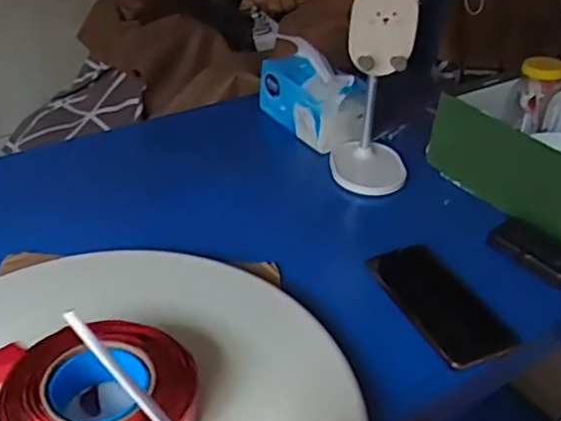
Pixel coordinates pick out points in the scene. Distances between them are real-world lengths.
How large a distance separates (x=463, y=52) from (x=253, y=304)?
38.07 inches

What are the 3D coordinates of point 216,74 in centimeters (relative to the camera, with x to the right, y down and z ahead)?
(-12.7, -26.9, 124.5)

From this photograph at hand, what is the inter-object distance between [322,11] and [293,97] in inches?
12.59

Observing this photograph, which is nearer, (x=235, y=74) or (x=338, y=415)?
(x=338, y=415)

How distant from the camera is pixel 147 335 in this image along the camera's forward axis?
49.1cm

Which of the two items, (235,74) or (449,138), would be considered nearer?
(449,138)

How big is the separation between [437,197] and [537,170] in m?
0.139

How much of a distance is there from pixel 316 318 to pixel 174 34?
881mm

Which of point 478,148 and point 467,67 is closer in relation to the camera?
point 478,148

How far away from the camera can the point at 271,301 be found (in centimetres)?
58.1

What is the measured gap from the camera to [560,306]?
2.222ft

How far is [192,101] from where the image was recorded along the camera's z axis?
1.243 metres

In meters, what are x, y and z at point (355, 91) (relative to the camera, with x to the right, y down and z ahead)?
(0.107, -0.170, 0.896)

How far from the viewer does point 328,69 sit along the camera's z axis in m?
0.867

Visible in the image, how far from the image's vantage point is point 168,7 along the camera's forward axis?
1.531 meters

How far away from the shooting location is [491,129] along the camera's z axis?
747mm

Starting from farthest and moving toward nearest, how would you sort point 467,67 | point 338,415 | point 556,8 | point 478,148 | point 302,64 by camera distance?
point 556,8
point 467,67
point 302,64
point 478,148
point 338,415

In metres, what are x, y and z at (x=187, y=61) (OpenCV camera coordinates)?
(-0.187, -0.299, 1.267)

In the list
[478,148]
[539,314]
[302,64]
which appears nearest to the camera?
[539,314]

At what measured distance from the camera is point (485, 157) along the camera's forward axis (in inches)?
30.35

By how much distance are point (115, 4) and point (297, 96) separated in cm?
78.5

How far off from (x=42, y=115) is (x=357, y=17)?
989 mm

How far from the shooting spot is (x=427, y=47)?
1.185m
